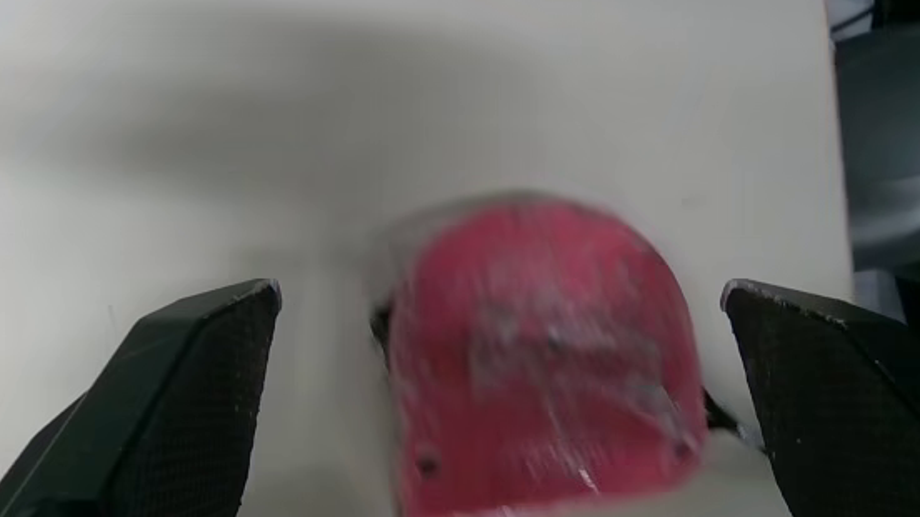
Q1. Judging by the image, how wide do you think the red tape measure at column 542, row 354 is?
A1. The span of the red tape measure at column 542, row 354 from edge to edge is 0.052m.

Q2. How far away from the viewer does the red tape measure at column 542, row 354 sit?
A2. In camera coordinates, the red tape measure at column 542, row 354 has a depth of 0.100m.

